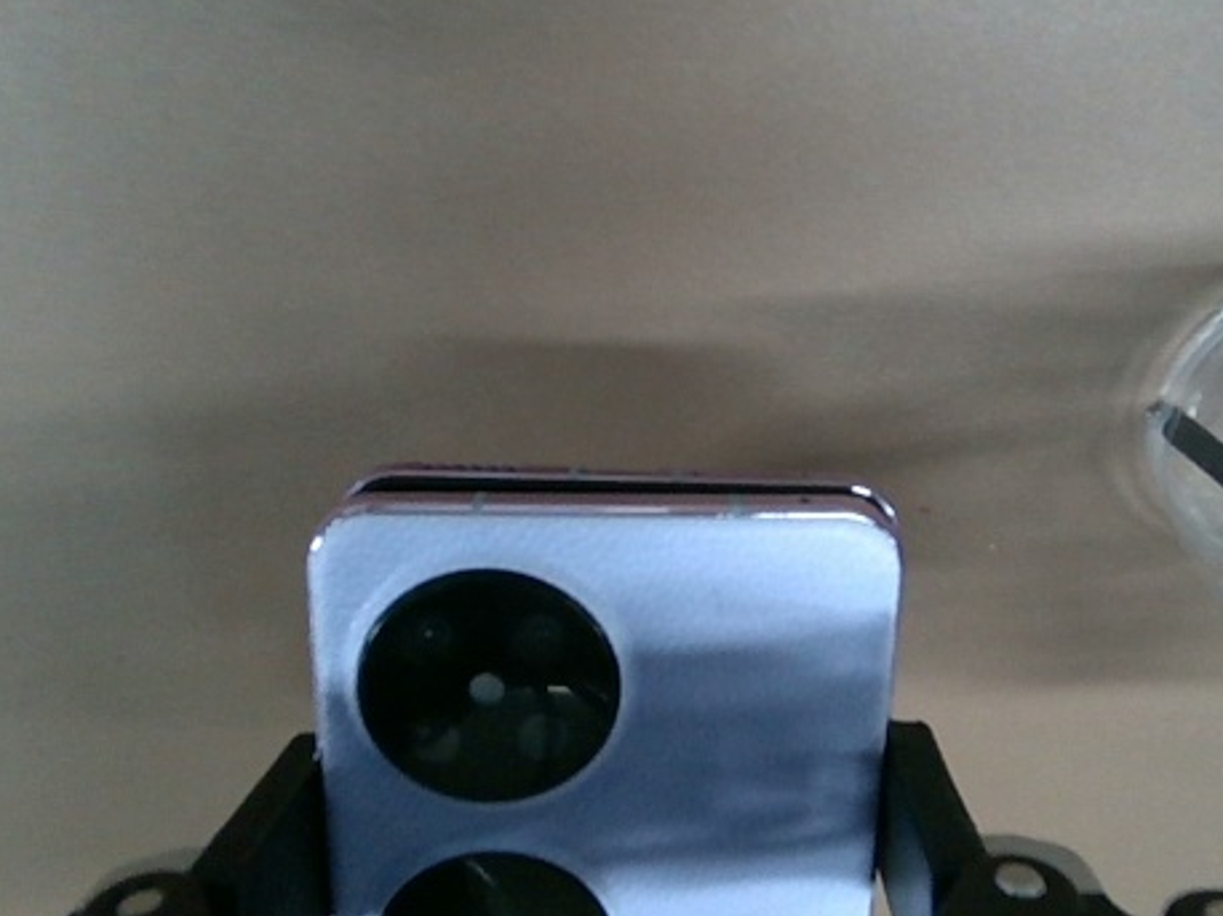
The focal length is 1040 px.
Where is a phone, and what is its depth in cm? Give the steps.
Pixel: (604, 690)
Edges: (319, 741), (882, 741)
Size in the image = 882 - 319 = 563 px
Physical size: about 7.3 cm
Distance = focal length * physical size / size in the image = 1040 * 7.3 / 563 = 13.5 cm
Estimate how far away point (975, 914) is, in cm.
10.3
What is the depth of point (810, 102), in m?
0.173
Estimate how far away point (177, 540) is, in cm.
21.5
